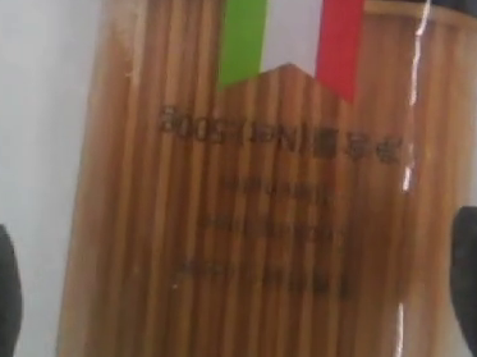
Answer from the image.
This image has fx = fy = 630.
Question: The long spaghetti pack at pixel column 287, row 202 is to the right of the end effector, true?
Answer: Yes.

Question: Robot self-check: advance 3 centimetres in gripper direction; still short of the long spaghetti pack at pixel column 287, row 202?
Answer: No.

